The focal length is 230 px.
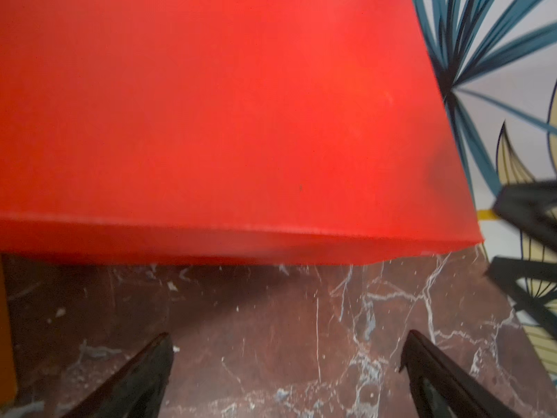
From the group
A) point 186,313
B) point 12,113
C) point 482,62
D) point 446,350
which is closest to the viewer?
point 12,113

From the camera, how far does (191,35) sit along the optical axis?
0.359 feet

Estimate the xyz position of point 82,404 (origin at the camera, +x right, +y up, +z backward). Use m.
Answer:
(-0.051, -0.048, -0.064)

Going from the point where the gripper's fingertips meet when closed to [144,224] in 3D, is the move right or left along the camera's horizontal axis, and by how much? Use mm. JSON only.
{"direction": "left", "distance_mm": 48}

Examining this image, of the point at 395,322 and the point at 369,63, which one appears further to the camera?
the point at 395,322

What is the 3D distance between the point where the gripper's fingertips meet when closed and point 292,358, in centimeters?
11.7

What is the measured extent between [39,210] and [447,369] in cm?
13.0

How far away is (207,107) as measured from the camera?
0.331ft

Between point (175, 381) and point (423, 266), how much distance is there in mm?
264

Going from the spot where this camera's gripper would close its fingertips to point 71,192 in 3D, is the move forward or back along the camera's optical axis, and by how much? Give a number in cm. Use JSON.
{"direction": "back", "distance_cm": 2.0}

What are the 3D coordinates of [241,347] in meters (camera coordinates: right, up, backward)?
(-0.028, -0.100, -0.183)

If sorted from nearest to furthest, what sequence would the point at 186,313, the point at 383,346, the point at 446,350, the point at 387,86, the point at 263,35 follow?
the point at 263,35 < the point at 387,86 < the point at 186,313 < the point at 383,346 < the point at 446,350

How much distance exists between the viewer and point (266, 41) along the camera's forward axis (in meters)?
0.124

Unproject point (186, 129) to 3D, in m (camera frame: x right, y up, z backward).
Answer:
(-0.036, 0.030, -0.095)

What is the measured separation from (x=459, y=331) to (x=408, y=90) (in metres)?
0.253

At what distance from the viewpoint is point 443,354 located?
77 mm

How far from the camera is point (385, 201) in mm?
117

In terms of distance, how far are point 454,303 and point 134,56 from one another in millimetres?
350

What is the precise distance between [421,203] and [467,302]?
0.761ft

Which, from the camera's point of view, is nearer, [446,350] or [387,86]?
[387,86]

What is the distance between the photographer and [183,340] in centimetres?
17.3

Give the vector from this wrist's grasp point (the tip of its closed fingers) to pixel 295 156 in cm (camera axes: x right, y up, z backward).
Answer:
(0.4, 7.3, -1.2)

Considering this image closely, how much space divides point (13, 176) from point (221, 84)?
76mm

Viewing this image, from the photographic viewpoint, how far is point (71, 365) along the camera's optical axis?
15.1cm

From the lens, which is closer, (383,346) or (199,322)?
(199,322)

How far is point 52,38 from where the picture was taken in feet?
0.289

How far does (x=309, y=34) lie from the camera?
0.138 m
